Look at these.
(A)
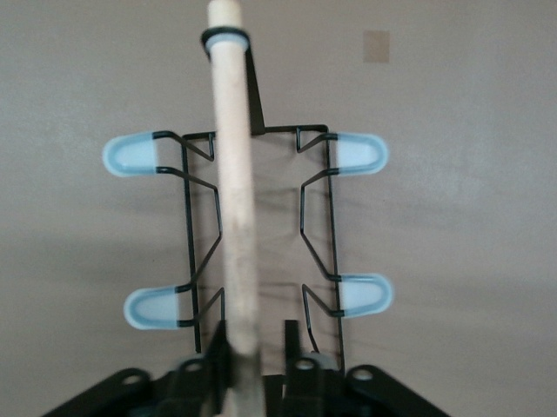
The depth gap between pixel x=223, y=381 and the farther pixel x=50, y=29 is 173 mm.
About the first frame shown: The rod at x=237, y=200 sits 130 mm from the camera.
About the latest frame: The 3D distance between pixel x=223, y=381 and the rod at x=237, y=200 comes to 72 mm.
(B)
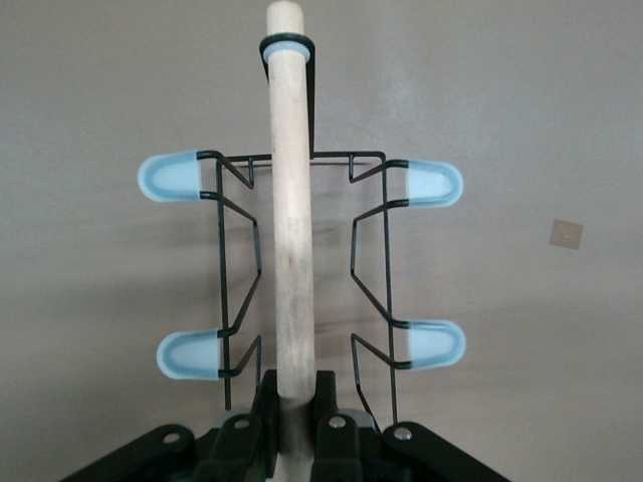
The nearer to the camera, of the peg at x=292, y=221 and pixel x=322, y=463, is pixel x=322, y=463.
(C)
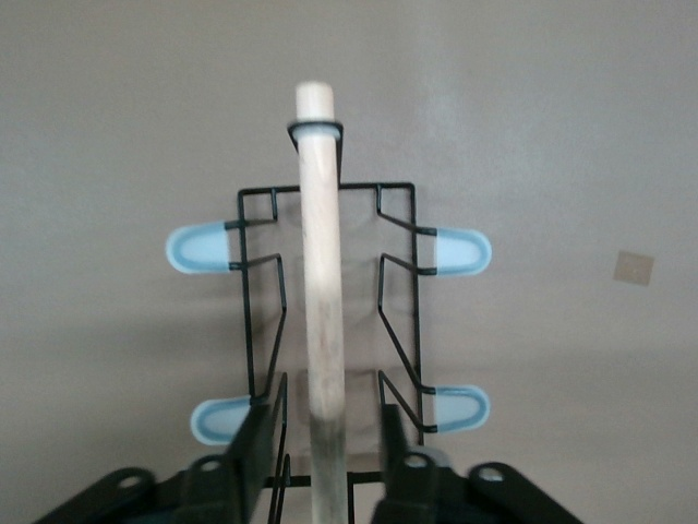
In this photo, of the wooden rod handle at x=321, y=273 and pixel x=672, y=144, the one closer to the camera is the wooden rod handle at x=321, y=273.
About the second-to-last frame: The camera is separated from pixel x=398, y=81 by 329 mm.
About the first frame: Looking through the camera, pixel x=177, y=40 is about 305 mm away.
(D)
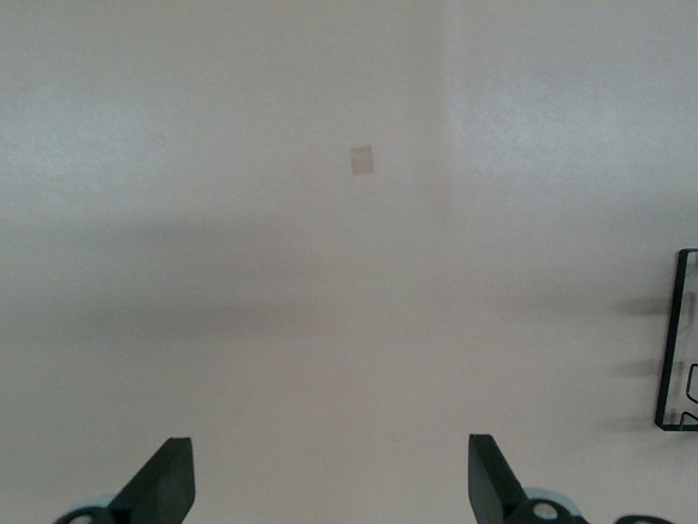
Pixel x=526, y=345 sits 549 mm from the camera.
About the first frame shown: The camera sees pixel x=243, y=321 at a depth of 132 mm.
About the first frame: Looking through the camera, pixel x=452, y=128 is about 305 mm away.
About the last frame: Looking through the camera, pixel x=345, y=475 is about 585 mm away.
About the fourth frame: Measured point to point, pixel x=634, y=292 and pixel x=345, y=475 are 416 mm apart.
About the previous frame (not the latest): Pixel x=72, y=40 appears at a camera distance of 309 mm.
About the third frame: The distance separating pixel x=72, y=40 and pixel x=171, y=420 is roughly 295 mm.
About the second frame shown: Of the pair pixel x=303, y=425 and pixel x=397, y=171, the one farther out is pixel x=397, y=171.
